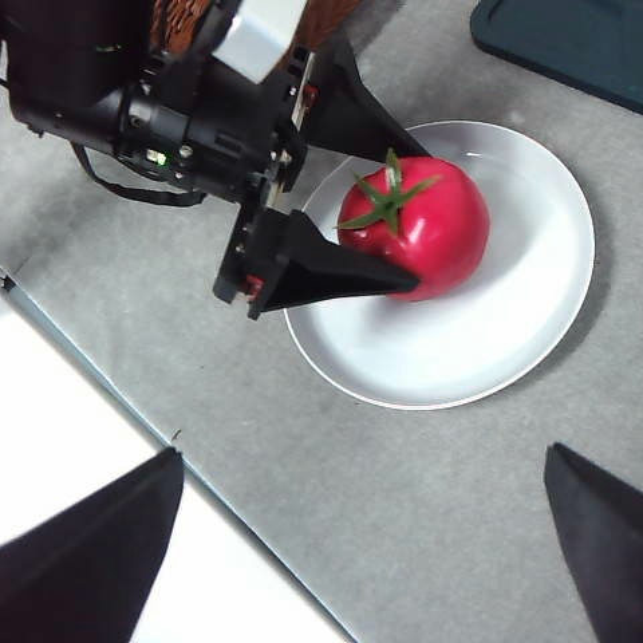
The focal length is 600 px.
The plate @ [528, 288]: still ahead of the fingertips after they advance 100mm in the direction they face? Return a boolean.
true
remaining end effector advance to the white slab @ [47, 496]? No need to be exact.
23cm
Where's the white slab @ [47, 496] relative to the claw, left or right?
left
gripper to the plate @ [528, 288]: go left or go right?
right
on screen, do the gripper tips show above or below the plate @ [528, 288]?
below
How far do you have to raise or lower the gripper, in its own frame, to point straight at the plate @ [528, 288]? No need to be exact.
3cm down
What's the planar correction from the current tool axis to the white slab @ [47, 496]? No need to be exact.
21cm to the left, 18cm down
